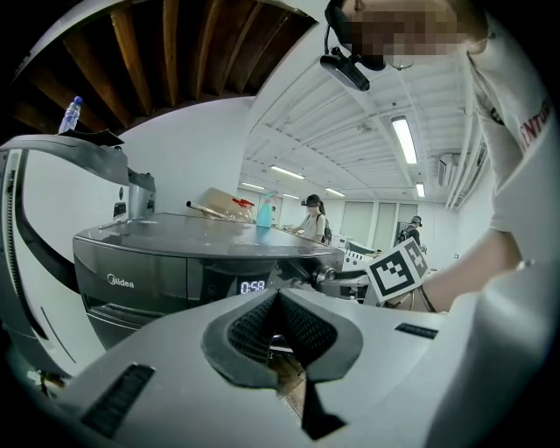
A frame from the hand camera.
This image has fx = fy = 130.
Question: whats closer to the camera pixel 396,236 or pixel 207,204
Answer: Pixel 207,204.

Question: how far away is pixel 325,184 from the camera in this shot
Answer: Approx. 4.8 m.

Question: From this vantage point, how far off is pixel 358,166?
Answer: Approx. 3.1 m.

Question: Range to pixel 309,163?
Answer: Approx. 3.5 m.

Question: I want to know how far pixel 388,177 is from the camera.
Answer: Approx. 3.0 m.

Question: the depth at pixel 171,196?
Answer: Approx. 1.2 m.

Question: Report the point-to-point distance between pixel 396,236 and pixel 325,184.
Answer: Approx. 3.3 m.

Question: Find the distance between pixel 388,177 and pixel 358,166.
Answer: Approx. 1.0 m.

